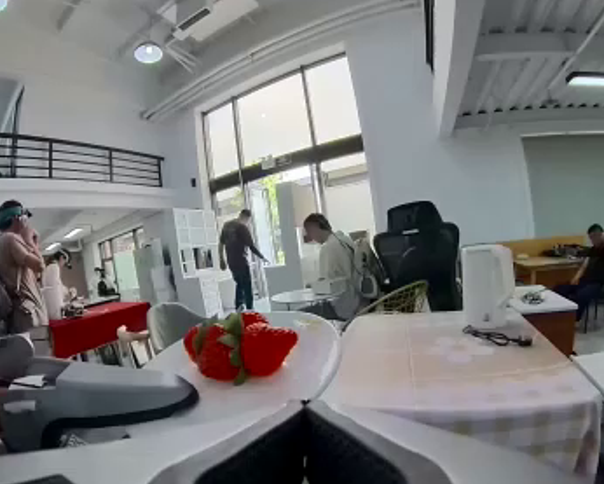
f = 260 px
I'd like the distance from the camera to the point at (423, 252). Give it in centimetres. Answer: Approximately 149.2 centimetres
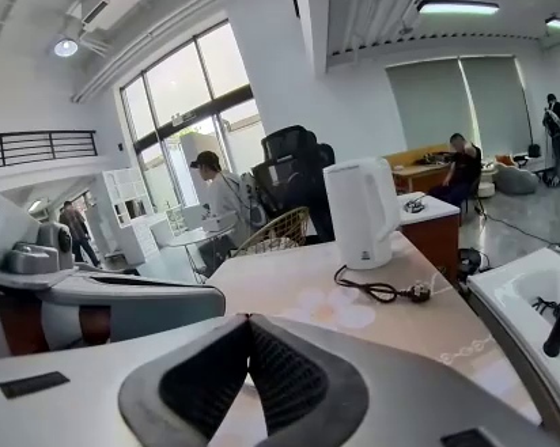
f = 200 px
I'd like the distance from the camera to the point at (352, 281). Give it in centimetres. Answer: Approximately 44.3 centimetres
